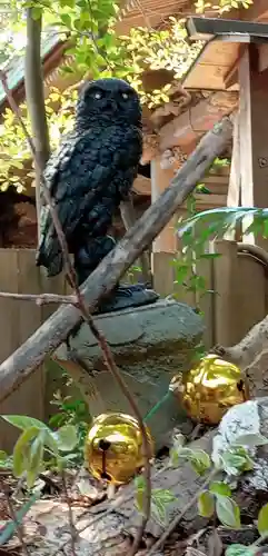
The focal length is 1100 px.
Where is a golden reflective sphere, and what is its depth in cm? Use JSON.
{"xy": [210, 389], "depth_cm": 191.2}
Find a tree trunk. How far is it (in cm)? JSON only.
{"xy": [36, 99], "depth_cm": 233.3}
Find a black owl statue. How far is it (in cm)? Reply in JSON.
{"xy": [93, 182], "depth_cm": 194.2}
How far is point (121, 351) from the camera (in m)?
1.953
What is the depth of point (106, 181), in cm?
194.7
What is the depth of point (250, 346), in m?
2.291
